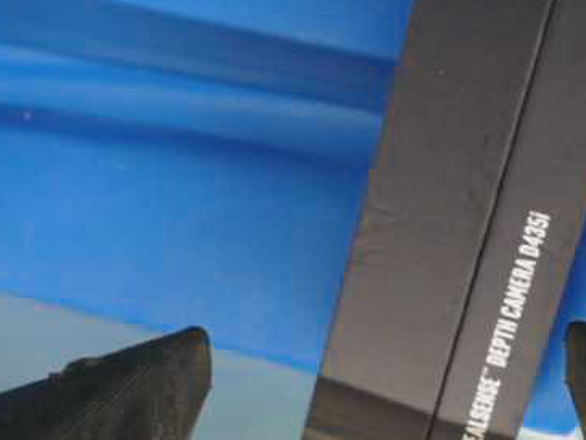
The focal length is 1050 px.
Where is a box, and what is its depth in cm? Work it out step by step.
Position in the image: (485, 220)
Opposite edges: (366, 195), (573, 255)
Apparent size = √((573 - 366)² + (255 - 195)²) = 216 px
Physical size ≈ 5.0 cm
Depth = focal length × physical size / apparent size = 1050 × 5.0 / 216 = 24.3 cm
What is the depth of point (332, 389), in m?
0.257
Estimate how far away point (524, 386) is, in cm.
24.9
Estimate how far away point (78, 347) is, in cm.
38.9
